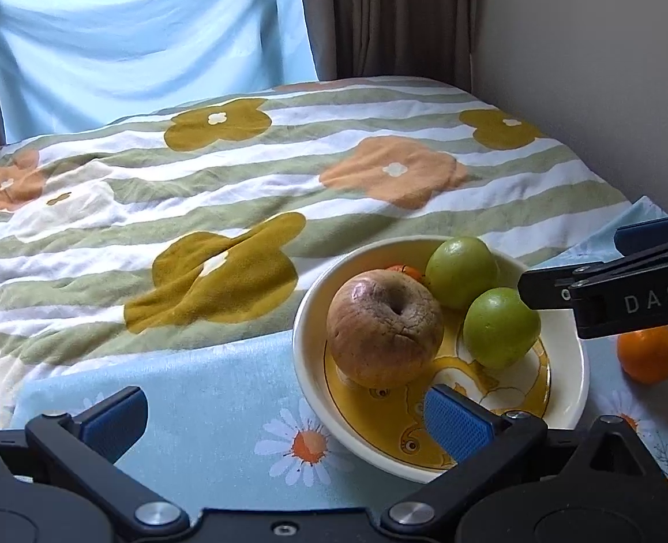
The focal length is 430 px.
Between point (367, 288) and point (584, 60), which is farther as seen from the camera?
point (584, 60)

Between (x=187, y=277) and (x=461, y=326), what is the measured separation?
43.9 centimetres

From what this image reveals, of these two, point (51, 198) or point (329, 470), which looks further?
point (51, 198)

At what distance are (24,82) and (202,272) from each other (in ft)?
3.853

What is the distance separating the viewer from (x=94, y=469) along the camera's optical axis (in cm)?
6.6

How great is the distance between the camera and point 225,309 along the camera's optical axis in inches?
22.06

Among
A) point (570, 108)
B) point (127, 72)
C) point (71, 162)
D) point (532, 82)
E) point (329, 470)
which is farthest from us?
point (127, 72)

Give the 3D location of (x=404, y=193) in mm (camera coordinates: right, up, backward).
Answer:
(125, 138, -746)

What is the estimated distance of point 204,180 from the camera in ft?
2.678

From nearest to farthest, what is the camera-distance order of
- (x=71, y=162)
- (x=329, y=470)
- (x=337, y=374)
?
(x=329, y=470), (x=337, y=374), (x=71, y=162)

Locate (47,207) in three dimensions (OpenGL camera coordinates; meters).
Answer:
(-0.614, 0.147, -0.774)

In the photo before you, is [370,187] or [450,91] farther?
[450,91]

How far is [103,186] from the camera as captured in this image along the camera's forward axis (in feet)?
2.633

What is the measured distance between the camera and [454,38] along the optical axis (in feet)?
4.254

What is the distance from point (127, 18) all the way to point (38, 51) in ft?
1.077

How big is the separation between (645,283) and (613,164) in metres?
1.032

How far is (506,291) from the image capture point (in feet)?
0.865

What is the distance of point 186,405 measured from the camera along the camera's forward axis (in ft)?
0.870

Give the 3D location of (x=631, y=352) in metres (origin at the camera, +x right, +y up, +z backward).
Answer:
(0.223, -0.055, -0.259)

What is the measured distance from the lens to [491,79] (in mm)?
1282

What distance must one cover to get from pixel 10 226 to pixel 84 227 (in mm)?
221

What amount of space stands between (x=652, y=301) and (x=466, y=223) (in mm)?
595

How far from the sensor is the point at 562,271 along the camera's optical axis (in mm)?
183
